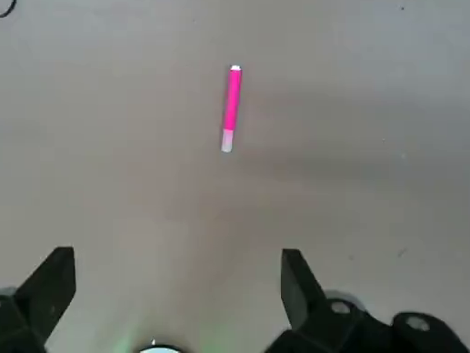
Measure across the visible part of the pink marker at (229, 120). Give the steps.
Actual size ≈ 13.5 cm
Edge pixels: (226, 152), (236, 64)
Size in the image = √((236 − 226)² + (152 − 64)²) = 89 px
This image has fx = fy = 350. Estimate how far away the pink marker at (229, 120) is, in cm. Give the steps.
Distance = focal length × actual size ÷ size in the image = 350 × 13.5 ÷ 89 = 53.1 cm
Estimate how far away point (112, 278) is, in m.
0.634
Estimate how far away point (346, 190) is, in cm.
57.4
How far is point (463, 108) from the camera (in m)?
0.534
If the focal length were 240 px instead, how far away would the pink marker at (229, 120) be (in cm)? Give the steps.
Distance = focal length × actual size ÷ size in the image = 240 × 13.5 ÷ 89 = 36.4 cm
